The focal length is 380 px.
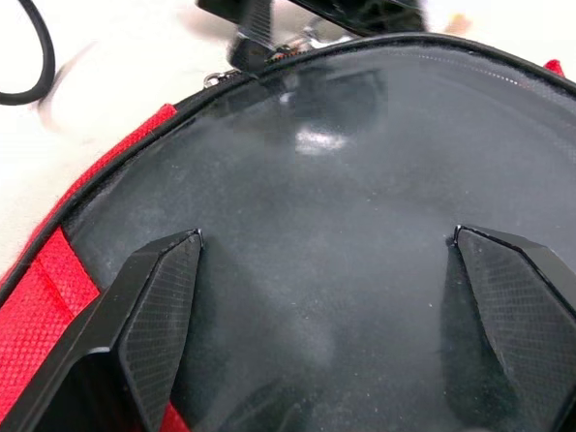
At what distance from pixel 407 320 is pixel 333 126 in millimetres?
65

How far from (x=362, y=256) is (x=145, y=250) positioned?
55 millimetres

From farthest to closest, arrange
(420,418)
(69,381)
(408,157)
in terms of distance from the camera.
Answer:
(408,157)
(420,418)
(69,381)

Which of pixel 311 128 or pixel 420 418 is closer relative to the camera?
pixel 420 418

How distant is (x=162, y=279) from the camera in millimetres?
76

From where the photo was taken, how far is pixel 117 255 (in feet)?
0.335

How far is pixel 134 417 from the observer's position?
0.066 m

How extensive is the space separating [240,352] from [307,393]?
0.060 feet

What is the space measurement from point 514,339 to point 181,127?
107 millimetres

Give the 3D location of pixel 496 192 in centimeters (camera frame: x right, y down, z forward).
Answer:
(6.3, -0.7, 11.4)

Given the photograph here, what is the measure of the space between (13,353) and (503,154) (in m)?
0.143

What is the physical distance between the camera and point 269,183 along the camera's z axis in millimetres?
115

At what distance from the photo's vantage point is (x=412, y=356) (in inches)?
3.65

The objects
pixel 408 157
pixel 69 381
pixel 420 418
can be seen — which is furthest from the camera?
pixel 408 157

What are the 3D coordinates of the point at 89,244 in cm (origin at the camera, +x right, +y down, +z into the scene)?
(-5.3, 0.8, 10.2)

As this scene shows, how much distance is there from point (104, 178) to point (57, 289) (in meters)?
0.037

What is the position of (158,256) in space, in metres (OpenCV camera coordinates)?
(-0.026, 0.008, 0.078)

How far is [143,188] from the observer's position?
0.367ft

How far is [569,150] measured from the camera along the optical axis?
0.398 feet

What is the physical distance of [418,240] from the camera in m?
0.106

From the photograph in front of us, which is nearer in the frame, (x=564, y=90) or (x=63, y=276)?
(x=63, y=276)

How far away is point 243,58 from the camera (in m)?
0.134

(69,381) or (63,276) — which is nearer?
(69,381)
